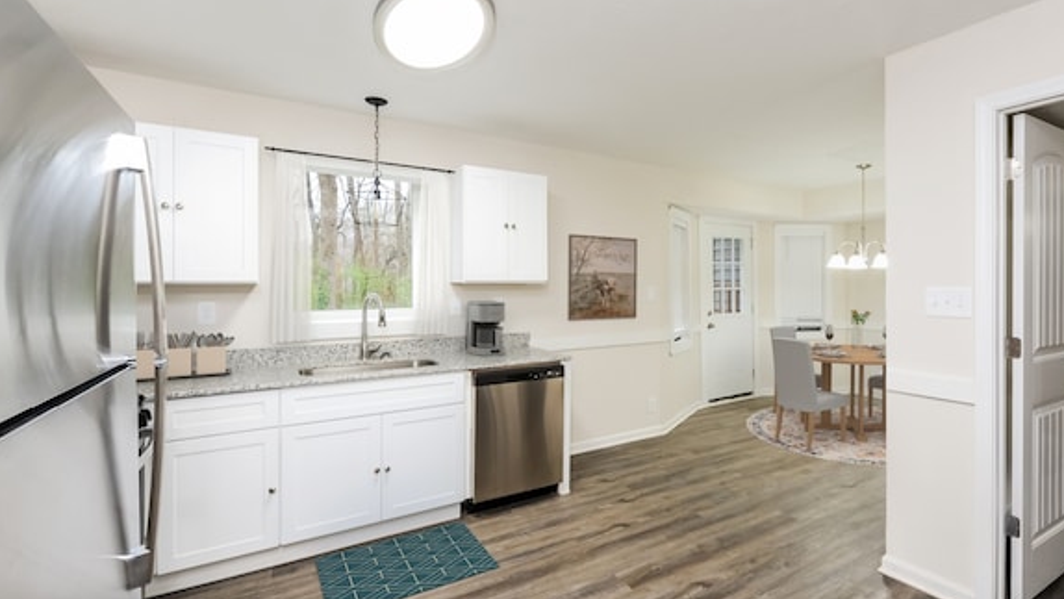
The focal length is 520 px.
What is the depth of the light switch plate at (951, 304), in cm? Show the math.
Endpoints: (924, 302), (972, 302)
Real size ≈ 20.0 cm
Size in pixels = 972 - 924 = 48 px
Depth = focal length * real size / size in pixels = 520 * 20.0 / 48 = 216.7 cm
